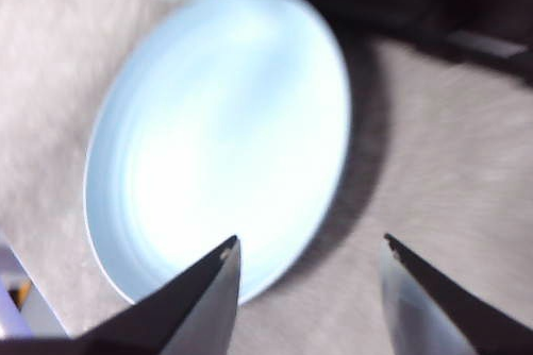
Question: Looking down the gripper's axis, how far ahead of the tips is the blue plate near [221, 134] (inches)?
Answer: 7.5in.

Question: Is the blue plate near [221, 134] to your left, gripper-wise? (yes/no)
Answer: Yes.

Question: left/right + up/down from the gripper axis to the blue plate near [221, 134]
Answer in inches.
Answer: Left by 2.3in; down by 1.1in.

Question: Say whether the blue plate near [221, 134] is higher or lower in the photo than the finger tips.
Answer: Higher.

